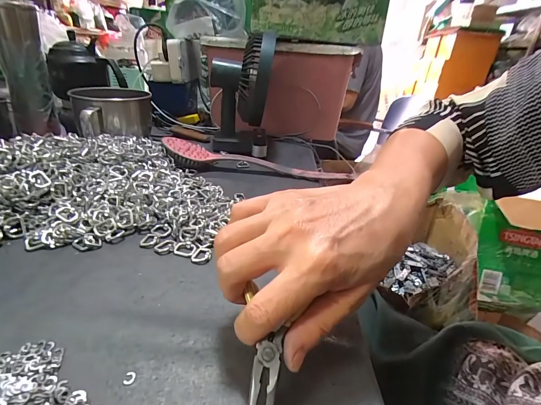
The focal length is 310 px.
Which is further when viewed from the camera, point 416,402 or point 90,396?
point 416,402

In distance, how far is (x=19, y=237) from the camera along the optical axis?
1.033ft

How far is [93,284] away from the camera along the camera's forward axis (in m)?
0.264

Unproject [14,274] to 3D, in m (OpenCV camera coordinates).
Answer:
(-0.224, 0.063, 0.268)

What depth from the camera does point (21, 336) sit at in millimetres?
209

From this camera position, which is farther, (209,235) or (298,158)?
(298,158)

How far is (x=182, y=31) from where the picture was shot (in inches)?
27.08

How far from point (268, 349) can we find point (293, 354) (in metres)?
0.014

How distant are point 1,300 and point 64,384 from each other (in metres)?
0.109

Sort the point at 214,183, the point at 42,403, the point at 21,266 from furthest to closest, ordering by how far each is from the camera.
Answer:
the point at 214,183 → the point at 21,266 → the point at 42,403

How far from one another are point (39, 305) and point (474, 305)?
61.5 cm

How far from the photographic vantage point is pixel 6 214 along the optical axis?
318 millimetres

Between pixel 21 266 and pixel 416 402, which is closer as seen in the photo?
pixel 21 266

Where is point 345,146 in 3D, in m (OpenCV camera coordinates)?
(0.348, -0.261, 1.475)

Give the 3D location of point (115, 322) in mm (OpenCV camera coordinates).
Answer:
(-114, 88, 226)

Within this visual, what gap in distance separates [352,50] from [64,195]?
0.587 meters

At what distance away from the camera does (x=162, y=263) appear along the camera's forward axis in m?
0.296

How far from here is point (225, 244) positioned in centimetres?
19.3

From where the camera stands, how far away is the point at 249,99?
53.5 centimetres

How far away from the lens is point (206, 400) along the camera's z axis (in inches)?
7.32

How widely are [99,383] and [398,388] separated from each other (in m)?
0.285

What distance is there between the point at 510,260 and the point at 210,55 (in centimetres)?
84.4

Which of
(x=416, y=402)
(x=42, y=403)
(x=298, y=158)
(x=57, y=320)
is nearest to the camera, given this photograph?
(x=42, y=403)
